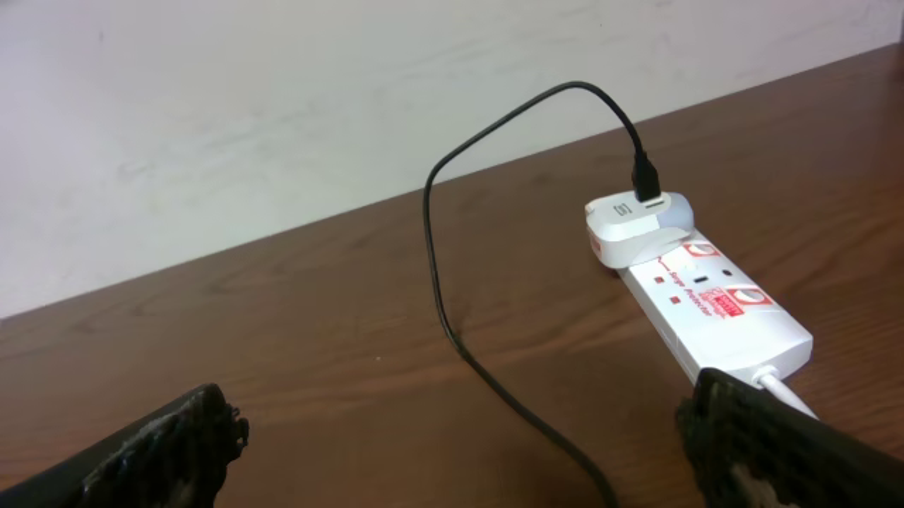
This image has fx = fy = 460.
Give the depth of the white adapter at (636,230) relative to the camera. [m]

0.316 meters

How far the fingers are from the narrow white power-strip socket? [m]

0.226 meters

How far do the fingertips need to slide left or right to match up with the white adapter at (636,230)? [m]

right: 0.129 meters

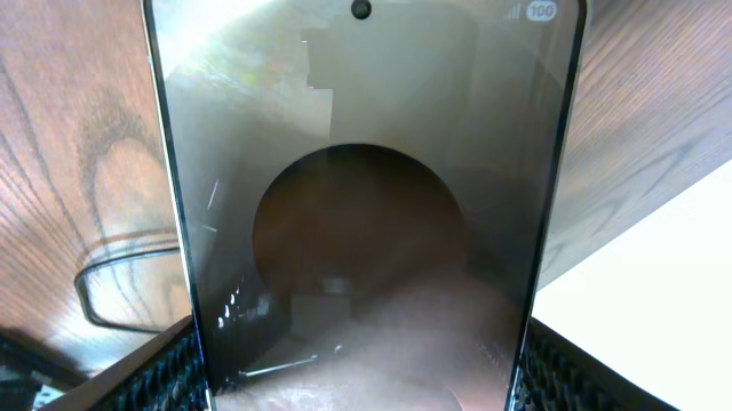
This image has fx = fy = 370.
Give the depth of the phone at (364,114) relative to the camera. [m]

0.070 meters

